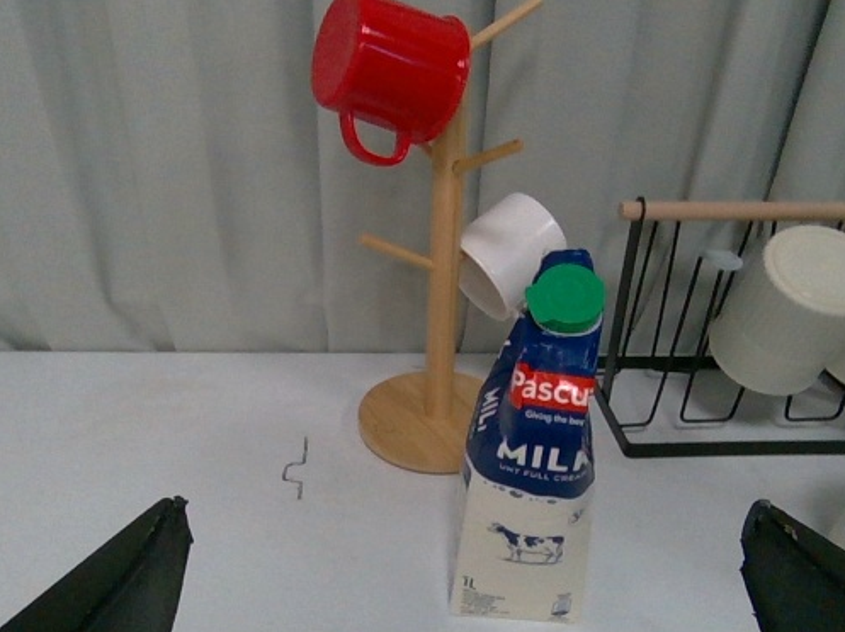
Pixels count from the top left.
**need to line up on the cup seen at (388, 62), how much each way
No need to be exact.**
10 mm to the left and 28 mm up

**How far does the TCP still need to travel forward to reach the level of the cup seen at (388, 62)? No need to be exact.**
314 mm

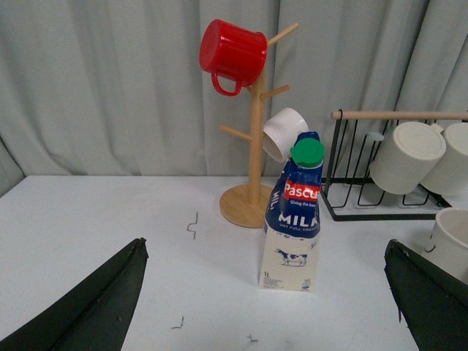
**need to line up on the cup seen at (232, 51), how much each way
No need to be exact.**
10 mm to the left and 27 mm up

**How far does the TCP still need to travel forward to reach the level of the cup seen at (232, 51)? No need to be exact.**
317 mm

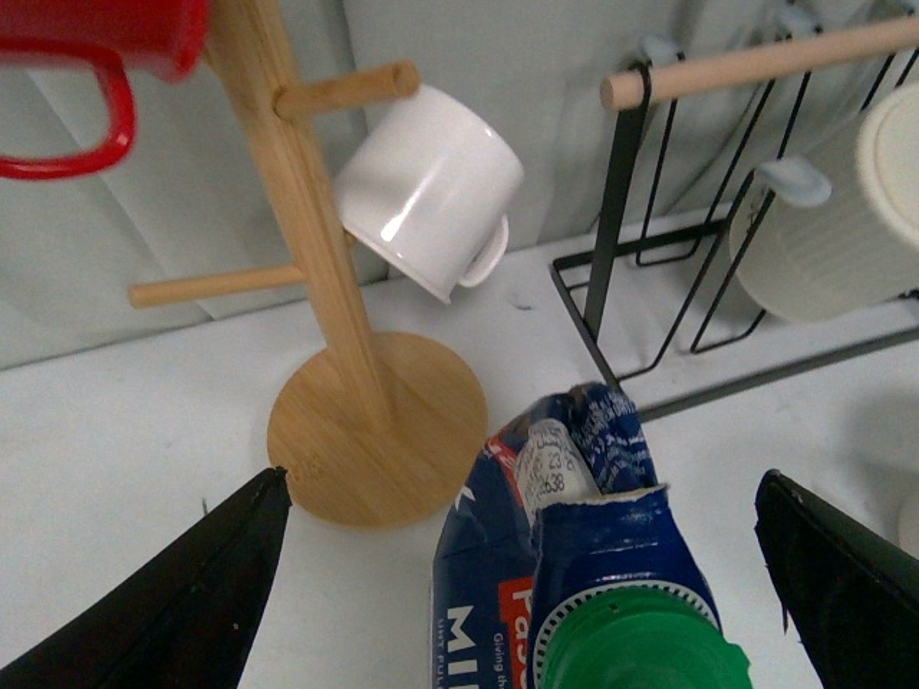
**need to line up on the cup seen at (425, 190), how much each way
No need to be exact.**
22 mm to the left and 13 mm up

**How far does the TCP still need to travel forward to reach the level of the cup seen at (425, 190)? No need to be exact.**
147 mm

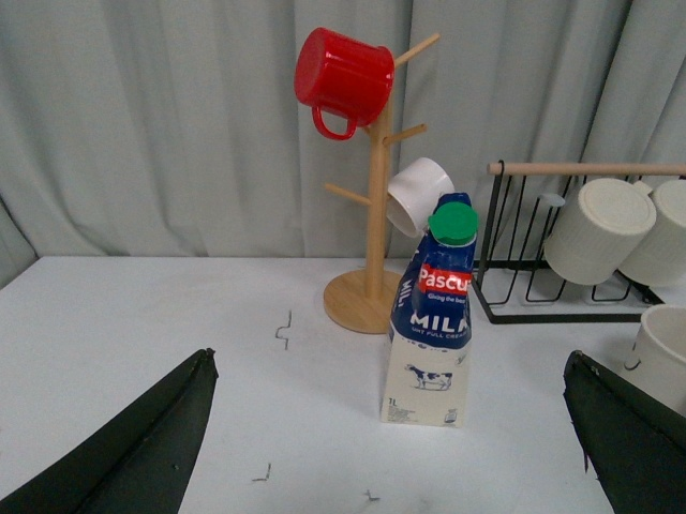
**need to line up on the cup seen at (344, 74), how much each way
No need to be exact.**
7 mm to the left and 27 mm up

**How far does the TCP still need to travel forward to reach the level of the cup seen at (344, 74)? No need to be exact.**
317 mm

